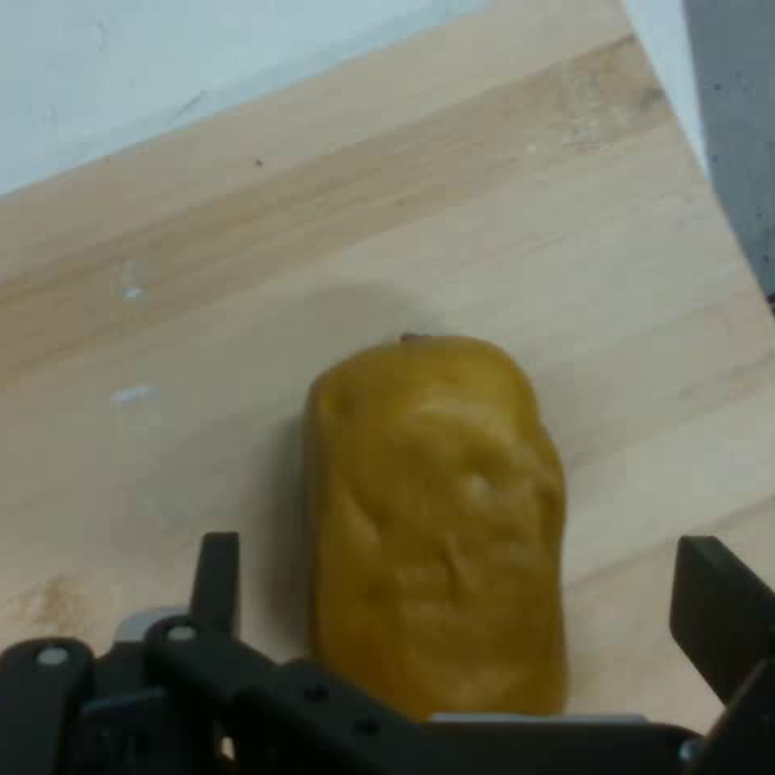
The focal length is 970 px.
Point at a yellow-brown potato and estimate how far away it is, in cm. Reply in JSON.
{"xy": [436, 504], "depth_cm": 18.7}
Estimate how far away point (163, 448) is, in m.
0.231
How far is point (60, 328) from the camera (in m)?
0.233
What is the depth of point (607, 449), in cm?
23.7
